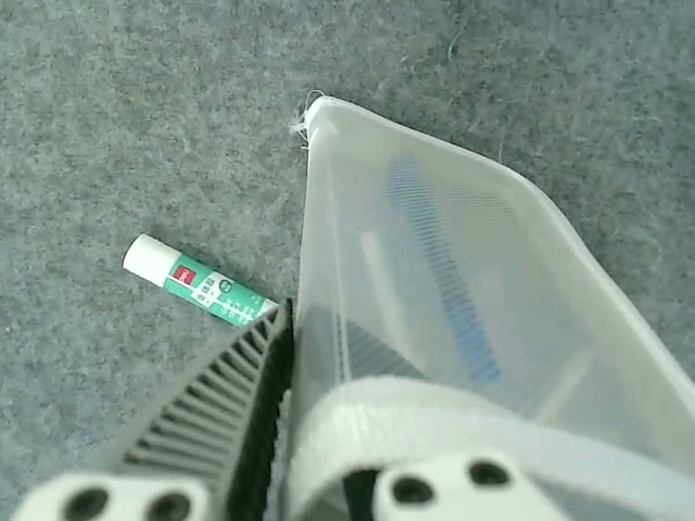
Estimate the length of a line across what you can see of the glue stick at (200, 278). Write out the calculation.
Actual size ≈ 1.8 cm
Edge pixels: (189, 301), (206, 267)
Apparent size = √((206 − 189)² + (301 − 267)²) = 38 px
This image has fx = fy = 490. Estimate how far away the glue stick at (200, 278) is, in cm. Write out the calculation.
Depth = focal length × actual size ÷ apparent size = 490 × 1.8 ÷ 38 = 23.2 cm
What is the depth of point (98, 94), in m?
0.244
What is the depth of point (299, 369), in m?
0.120
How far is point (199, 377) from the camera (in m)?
0.102
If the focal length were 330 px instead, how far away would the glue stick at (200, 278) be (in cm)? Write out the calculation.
Depth = focal length × actual size ÷ apparent size = 330 × 1.8 ÷ 38 = 15.6 cm
